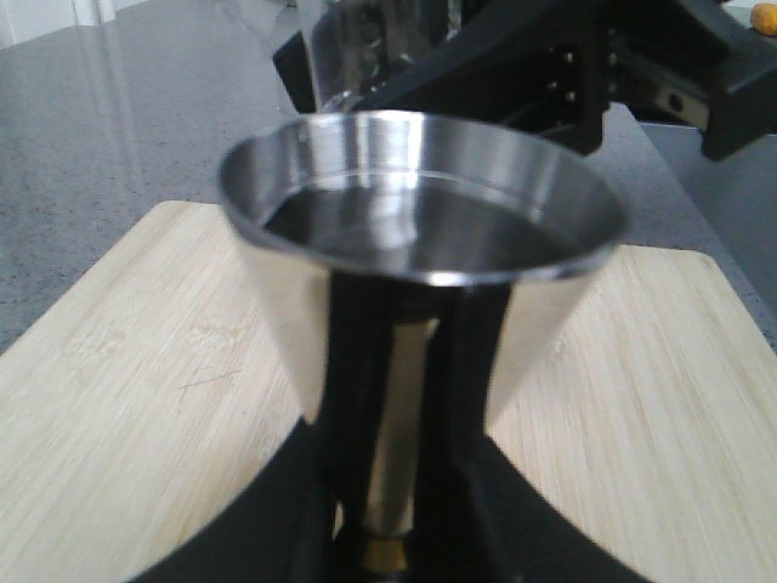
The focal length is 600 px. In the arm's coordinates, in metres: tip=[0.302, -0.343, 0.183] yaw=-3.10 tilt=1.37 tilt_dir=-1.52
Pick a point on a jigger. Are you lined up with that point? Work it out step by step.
Jigger: at (421, 249)
Spot straight below the gripper: (387, 437)
Offset right in the picture ≈ 0.005 m
Offset up in the picture ≈ -0.005 m (measured parallel to the ground, though from here the point appears above the landing spot)
Picture right, in the arm's axes = (cos(yaw), sin(yaw)) = (cos(-3.10), sin(-3.10)) = (-0.999, -0.042)
Picture up, in the arm's axes = (-sin(yaw), cos(yaw)) = (0.042, -0.999)
Move = offset right * picture right + offset up * picture up = 0.005 * (-0.999, -0.042) + (-0.005) * (0.042, -0.999) = (-0.005, 0.005) m
Target = tip + move = (0.302, -0.343) + (-0.005, 0.005) = (0.297, -0.338) m
Distance to move = sqrt((-0.005)^2 + 0.005^2) = 0.007 m
Lined up (within 0.02 m)? 0.007 < 0.02, so yes
